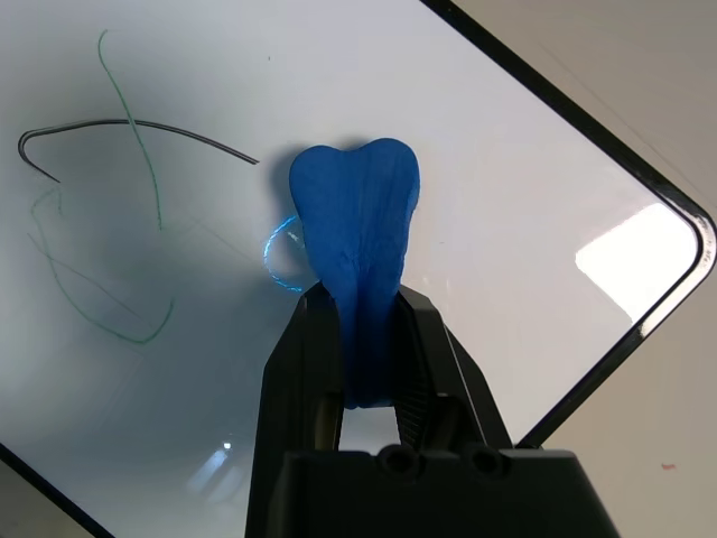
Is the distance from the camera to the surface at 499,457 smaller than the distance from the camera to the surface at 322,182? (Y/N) Y.
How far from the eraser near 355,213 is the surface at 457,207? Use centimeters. roughly 5.8cm
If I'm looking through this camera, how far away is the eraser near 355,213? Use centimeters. I'd say 12.3cm.
